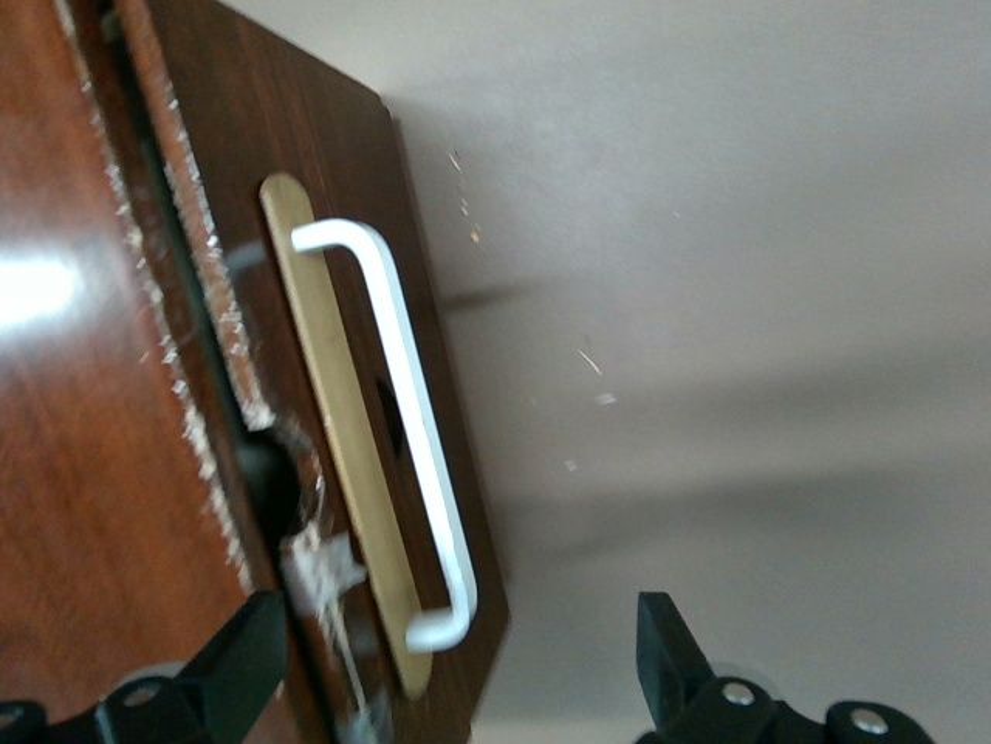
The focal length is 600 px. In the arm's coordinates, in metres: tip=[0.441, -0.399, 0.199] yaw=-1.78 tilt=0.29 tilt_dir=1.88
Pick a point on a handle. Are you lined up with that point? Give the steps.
Handle: pixel (411, 419)
Where the gripper would land: (570, 402)
Gap right in the image: about -0.036 m
Gap up in the image: about 0.035 m (as if seen from straight overhead; perspective puts the point's pixel below the landing spot)
Image right, in the arm's axes = (cos(yaw), sin(yaw)) = (cos(-1.78), sin(-1.78)) = (-0.208, -0.978)
Image up, in the arm's axes = (-sin(yaw), cos(yaw)) = (0.978, -0.208)
Move = gap right * image right + gap up * image up = -0.036 * (-0.208, -0.978) + 0.035 * (0.978, -0.208) = (0.042, 0.028) m
Goal = tip + move = (0.441, -0.399) + (0.042, 0.028) = (0.483, -0.371) m
Distance to move = sqrt(0.042^2 + 0.028^2) = 0.050 m
Lined up (within 0.02 m)? 0.050 >= 0.02, so no
